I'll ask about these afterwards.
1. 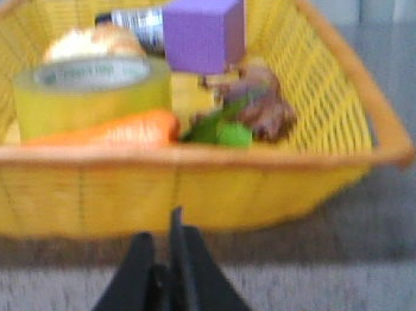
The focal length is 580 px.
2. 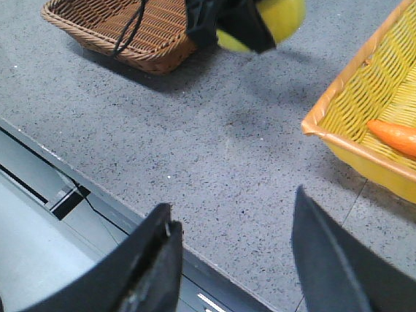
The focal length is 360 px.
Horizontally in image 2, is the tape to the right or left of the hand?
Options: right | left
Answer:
right
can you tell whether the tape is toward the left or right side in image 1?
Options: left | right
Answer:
left
